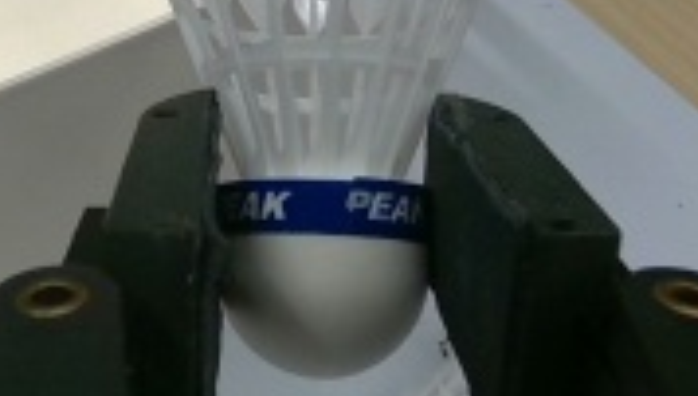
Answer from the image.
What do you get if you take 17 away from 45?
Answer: Taking 17 away from 45 leaves 28.
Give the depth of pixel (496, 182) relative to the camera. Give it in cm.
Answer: 8.0 cm
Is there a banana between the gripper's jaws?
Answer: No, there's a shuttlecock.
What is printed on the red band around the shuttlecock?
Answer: The band is blue; it reads PEAK.
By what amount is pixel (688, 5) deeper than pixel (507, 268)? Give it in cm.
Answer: 38.6 cm
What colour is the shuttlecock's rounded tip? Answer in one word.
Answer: White
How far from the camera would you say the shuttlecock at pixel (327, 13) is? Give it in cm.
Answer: 8.3 cm
